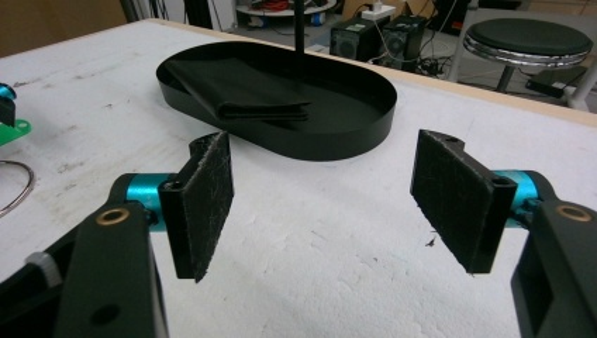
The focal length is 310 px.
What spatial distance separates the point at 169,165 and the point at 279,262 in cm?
14.4

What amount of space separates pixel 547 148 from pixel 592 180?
0.145 ft

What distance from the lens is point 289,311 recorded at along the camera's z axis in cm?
17.2

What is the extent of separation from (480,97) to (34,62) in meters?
0.652

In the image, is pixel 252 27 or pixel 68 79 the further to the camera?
pixel 252 27

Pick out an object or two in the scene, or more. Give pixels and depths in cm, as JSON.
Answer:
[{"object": "folded black cloth", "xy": [240, 96], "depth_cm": 26.8}]

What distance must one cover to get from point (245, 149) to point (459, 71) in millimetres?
2042

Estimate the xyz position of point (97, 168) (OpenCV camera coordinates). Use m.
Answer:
(-0.181, 0.000, 0.275)

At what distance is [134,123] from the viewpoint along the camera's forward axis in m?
0.332

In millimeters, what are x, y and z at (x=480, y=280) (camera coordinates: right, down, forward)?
(110, 68, 183)

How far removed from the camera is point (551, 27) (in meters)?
0.911

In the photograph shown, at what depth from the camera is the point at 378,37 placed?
1.614m

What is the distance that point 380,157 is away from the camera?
275mm

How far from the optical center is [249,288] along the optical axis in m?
0.184

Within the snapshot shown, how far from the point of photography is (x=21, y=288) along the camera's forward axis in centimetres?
6.0

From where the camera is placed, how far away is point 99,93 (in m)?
0.391

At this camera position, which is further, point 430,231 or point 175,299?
point 430,231

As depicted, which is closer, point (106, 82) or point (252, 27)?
point (106, 82)
